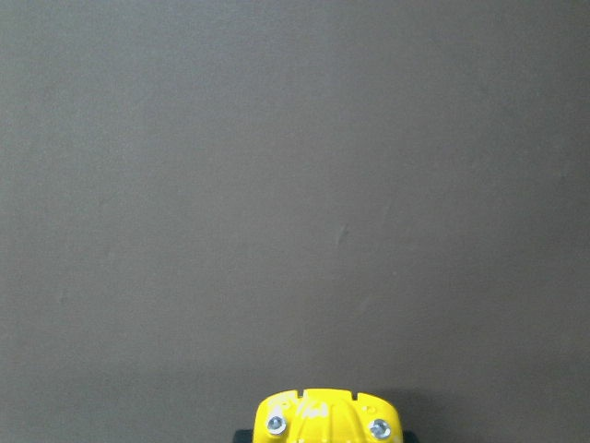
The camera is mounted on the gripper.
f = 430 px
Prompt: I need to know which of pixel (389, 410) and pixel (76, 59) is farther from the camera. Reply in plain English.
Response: Pixel (76, 59), I'd say.

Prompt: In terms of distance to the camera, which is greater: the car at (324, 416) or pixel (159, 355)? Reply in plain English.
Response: Pixel (159, 355), it's more distant.

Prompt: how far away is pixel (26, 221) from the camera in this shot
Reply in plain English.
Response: Looks like 193 millimeters.

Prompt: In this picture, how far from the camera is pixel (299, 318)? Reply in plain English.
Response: 182 millimeters from the camera.

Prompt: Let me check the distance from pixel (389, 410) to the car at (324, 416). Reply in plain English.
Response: Around 21 millimeters, point to point.

